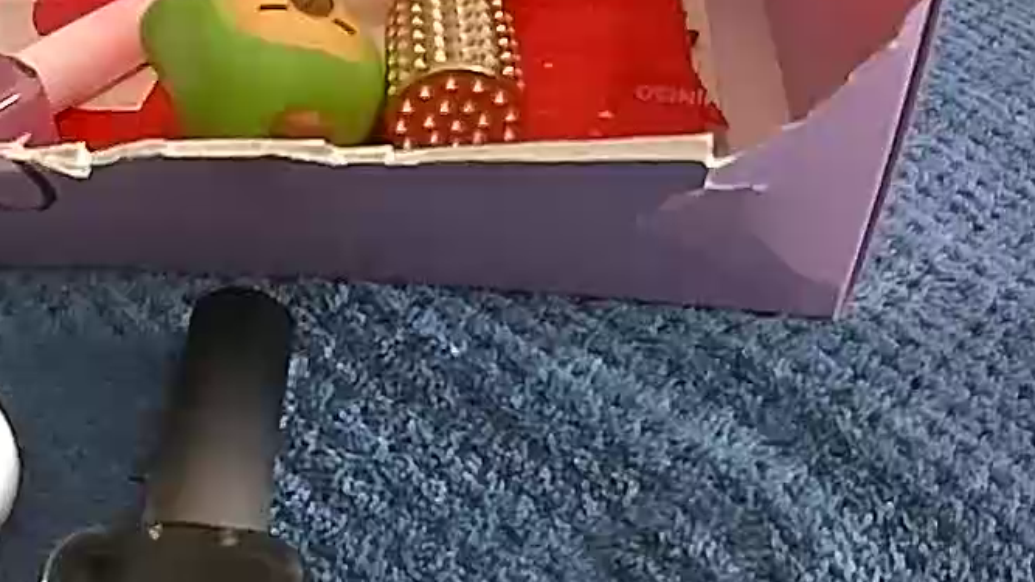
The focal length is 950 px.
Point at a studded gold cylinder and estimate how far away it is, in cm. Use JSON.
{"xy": [449, 33], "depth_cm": 16.2}
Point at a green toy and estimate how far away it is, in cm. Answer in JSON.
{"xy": [258, 55], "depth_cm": 15.3}
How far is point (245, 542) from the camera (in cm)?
11.5
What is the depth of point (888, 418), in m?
0.14
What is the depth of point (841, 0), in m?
0.14
